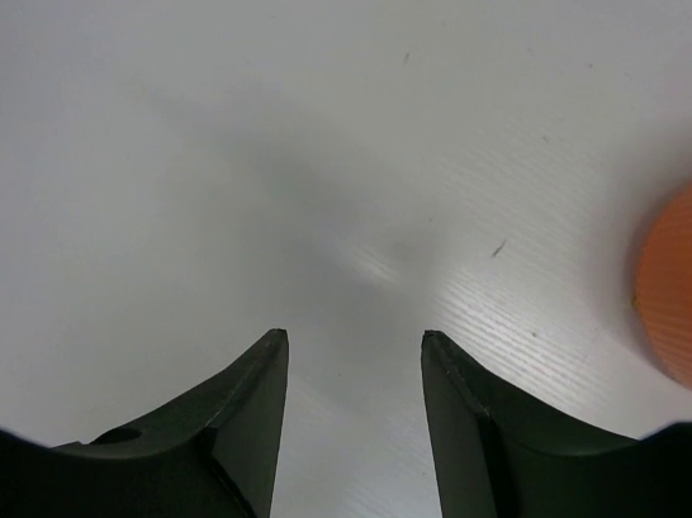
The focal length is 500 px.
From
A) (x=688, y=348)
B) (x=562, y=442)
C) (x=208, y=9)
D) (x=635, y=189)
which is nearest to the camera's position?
(x=562, y=442)

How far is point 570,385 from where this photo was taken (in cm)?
30.0

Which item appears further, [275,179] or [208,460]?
[275,179]

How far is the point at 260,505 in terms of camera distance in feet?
0.355

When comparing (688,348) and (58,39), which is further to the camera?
(58,39)

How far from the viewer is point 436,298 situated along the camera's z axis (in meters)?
0.310

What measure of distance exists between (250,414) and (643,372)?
0.285 metres

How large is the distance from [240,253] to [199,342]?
0.064 metres

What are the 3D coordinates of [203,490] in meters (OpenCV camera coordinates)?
(-0.020, 0.032, 0.069)

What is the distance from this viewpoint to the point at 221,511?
0.252 ft

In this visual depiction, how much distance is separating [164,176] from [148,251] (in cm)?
5.0

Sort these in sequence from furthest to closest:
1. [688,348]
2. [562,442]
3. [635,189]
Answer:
[635,189] > [688,348] > [562,442]

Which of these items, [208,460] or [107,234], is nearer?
[208,460]

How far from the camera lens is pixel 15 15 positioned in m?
0.347

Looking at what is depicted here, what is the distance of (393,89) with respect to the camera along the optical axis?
1.035 ft

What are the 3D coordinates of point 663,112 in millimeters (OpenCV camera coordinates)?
(193, -89, 296)

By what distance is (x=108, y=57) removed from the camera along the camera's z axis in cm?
33.9

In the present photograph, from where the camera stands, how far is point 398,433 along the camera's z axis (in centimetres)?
31.3

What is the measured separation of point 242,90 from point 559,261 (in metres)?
0.228

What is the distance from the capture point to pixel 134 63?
1.103 ft

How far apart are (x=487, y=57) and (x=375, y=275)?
0.153m

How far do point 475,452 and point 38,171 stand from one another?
361 millimetres

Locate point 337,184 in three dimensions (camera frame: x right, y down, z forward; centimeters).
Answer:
(-0.5, -4.7, 31.9)
